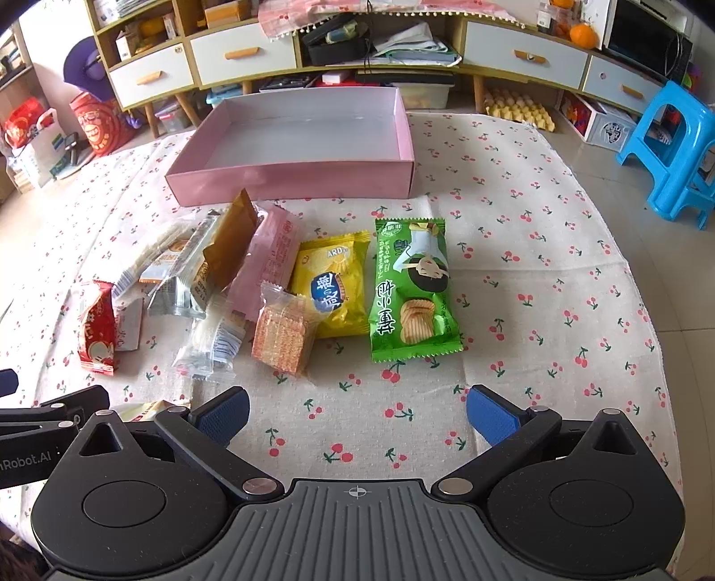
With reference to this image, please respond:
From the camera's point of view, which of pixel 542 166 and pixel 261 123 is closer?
pixel 542 166

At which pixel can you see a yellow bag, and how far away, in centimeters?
(333,282), 23.5 centimeters

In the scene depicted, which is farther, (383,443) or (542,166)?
(542,166)

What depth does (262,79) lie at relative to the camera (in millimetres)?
970

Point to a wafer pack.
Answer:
(284, 335)

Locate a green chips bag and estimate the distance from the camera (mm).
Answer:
(414,291), 208 mm

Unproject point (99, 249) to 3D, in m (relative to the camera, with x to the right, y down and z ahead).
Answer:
(-0.305, -0.070, 0.302)

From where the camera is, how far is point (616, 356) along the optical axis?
21.1cm

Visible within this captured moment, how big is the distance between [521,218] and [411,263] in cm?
16.5

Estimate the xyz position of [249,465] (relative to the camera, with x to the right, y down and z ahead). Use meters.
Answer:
(-0.024, 0.034, 0.064)

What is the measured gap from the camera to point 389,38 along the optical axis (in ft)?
2.77

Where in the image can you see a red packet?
(96,331)

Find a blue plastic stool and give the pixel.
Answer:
(670,148)

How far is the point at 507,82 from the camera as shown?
3.456 feet

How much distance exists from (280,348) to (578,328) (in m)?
0.23

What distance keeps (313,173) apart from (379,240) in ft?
0.35

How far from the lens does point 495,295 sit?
0.827ft

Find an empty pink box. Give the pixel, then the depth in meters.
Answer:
(295, 134), 0.391 meters

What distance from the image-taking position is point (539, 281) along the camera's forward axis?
0.26m

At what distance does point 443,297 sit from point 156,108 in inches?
57.12

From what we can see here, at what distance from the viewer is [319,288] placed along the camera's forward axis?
0.23 meters

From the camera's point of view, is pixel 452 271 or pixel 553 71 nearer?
pixel 452 271

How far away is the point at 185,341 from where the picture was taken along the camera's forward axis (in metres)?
0.23
